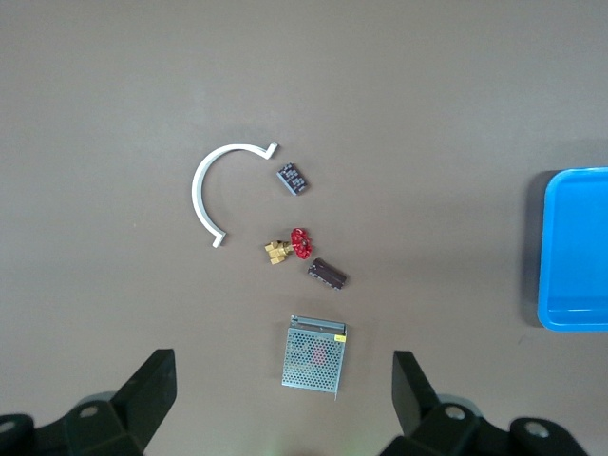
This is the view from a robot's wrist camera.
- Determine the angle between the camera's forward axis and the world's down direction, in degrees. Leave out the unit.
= 11
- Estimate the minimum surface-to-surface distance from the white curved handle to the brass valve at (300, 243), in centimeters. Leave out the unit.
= 7
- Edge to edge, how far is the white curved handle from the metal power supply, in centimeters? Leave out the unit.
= 18
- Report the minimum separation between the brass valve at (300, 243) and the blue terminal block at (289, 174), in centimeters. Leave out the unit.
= 6
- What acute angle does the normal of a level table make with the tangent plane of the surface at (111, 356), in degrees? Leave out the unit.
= 90
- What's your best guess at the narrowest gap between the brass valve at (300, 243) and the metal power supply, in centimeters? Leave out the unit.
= 11
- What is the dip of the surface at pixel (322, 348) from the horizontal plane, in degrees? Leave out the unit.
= 4
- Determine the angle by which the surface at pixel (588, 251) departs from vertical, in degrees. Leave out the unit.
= 89
